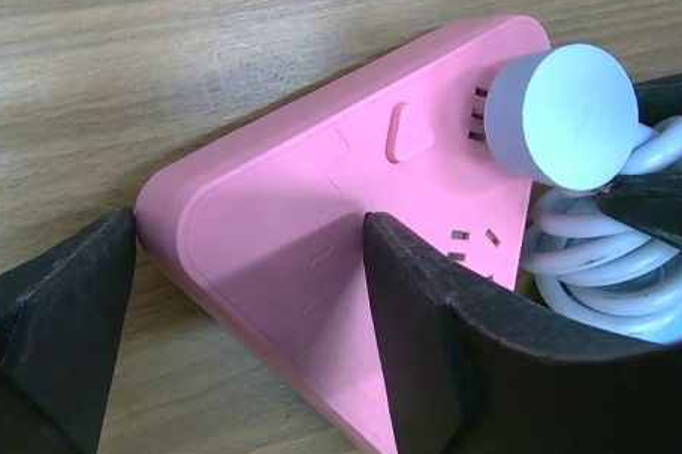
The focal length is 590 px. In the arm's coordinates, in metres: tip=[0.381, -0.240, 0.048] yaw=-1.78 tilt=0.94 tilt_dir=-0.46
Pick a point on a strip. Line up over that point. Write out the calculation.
Strip: pixel (298, 226)
Going straight down, the gripper lands at: (248, 222)
Gap right in the image ≈ 0.008 m
Gap up in the image ≈ 0.000 m
Image right, in the arm's axes = (cos(yaw), sin(yaw)) = (cos(-1.78), sin(-1.78)) = (-0.208, -0.978)
Image up, in the arm's axes = (-sin(yaw), cos(yaw)) = (0.978, -0.208)
Move = gap right · image right + gap up · image up = 0.008 · (-0.208, -0.978) + 0.000 · (0.978, -0.208) = (-0.002, -0.008) m
Target = tip + move = (0.381, -0.240) + (-0.002, -0.008) = (0.379, -0.248) m
Distance to move = √((-0.002)² + (-0.008)²) = 0.008 m
Lined up before the move (within 0.02 m)? 0.008 < 0.02, so yes
